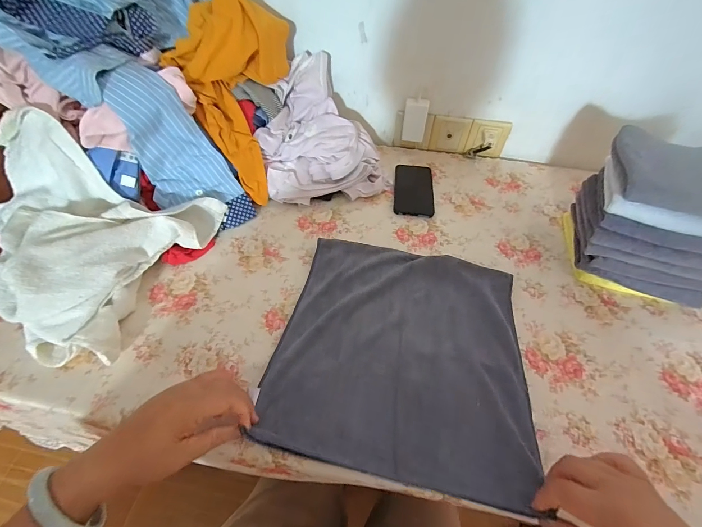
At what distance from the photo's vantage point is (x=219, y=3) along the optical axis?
0.54 m

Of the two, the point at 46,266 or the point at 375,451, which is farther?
the point at 46,266

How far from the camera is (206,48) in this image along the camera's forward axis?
1.748 ft

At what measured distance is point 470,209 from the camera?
635mm

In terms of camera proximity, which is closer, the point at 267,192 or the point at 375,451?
the point at 375,451

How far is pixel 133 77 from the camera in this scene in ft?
1.53

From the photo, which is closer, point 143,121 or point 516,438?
point 516,438

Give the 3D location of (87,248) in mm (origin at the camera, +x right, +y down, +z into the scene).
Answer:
(-361, -20, 436)

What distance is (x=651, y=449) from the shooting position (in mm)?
373

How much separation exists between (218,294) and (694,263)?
2.259 ft

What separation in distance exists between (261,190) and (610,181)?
22.56 inches

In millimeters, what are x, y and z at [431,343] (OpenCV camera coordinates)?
(110, 110, 440)

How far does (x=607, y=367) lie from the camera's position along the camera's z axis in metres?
0.43

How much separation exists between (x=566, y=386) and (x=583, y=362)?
0.05 meters

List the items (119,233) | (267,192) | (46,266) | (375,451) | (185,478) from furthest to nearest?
(185,478) > (267,192) > (119,233) > (46,266) > (375,451)

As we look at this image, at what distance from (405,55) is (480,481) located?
74.7 centimetres

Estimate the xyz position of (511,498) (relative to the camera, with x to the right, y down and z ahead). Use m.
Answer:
(0.164, 0.239, 0.325)

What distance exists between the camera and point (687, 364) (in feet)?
1.45

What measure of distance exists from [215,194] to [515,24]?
649mm

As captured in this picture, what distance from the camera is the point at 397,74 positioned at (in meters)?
0.70

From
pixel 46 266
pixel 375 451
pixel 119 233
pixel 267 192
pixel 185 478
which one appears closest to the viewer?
pixel 375 451

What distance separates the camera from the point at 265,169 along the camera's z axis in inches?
23.85

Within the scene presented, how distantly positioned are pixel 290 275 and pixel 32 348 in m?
0.34
